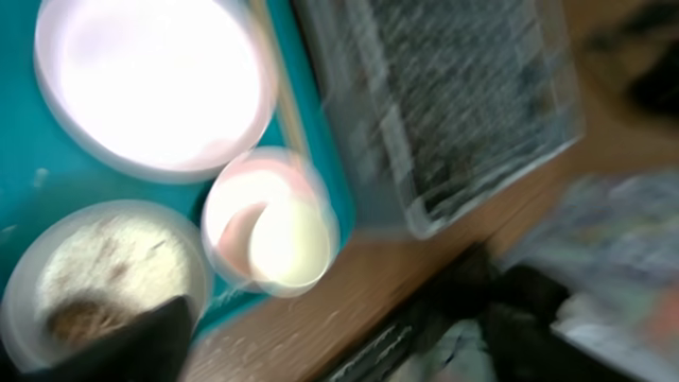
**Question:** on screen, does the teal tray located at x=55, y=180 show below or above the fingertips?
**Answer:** Above.

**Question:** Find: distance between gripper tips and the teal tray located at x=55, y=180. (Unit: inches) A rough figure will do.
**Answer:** 10 inches.

